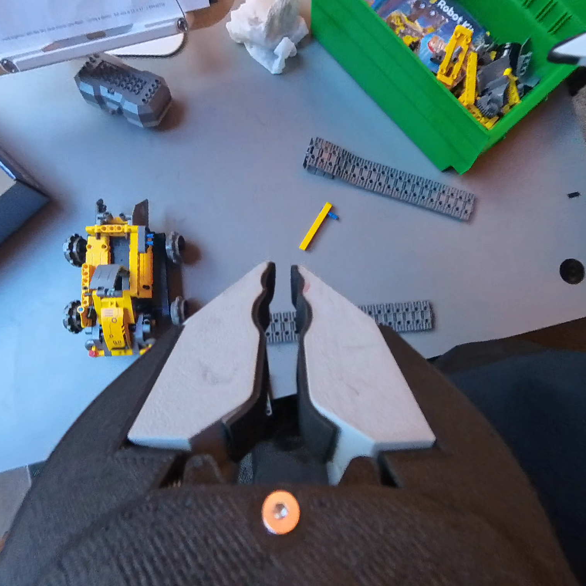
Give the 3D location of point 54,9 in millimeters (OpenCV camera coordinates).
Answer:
(-245, -288, 312)

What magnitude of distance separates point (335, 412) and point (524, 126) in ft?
1.81

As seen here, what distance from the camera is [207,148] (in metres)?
0.41

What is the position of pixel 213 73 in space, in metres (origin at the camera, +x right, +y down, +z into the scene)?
(-0.110, -0.295, 0.420)

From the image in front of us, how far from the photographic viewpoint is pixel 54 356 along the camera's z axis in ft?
1.23

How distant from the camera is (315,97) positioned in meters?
0.43

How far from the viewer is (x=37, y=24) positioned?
315 millimetres

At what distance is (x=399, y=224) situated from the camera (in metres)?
0.42

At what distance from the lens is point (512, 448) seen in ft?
0.66

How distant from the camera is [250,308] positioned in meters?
0.10

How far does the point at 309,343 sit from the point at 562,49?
22.4cm

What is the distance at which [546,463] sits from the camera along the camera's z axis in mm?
181

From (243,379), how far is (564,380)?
24.2cm

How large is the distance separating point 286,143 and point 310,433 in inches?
16.40

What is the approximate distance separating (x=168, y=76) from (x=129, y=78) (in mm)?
61

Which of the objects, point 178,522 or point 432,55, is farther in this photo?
point 432,55

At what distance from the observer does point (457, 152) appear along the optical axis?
38.0 centimetres

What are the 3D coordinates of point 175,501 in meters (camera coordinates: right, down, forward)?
(-0.020, 0.034, 0.050)

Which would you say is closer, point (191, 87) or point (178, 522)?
point (178, 522)

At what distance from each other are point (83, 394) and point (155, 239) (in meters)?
0.21
